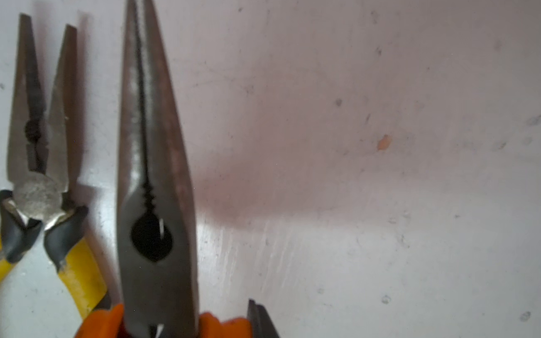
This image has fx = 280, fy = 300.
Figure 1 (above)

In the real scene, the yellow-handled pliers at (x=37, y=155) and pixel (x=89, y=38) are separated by 46 mm, point to point.
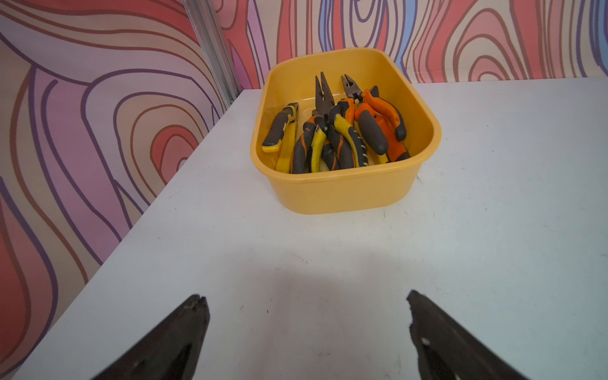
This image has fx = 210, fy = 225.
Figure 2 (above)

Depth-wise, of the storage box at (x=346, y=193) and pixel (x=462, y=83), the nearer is the storage box at (x=346, y=193).
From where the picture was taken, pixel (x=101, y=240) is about 266 mm away.
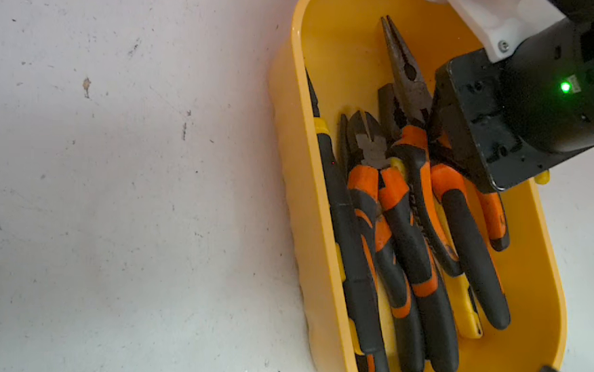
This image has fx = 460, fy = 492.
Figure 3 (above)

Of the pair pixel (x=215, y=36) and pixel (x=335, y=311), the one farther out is pixel (x=215, y=36).
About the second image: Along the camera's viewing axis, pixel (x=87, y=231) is 252 mm out.
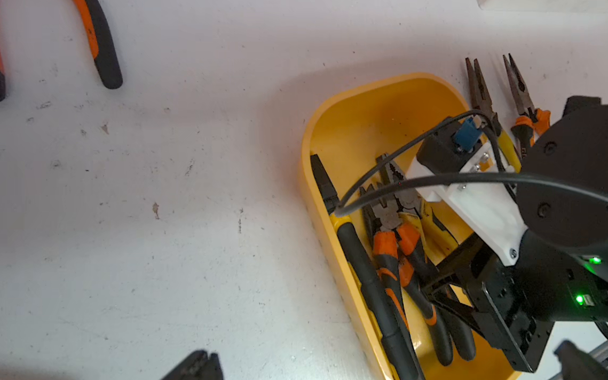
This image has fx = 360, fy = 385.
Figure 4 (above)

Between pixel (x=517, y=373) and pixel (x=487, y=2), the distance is 382 mm.
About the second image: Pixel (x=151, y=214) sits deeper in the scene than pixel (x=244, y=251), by 50 mm.
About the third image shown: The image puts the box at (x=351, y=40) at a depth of 322 mm.
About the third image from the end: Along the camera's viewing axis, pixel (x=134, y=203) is 301 mm out.
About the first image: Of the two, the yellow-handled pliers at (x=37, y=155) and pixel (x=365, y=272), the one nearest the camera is the yellow-handled pliers at (x=37, y=155).
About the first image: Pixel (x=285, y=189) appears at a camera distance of 125 mm.
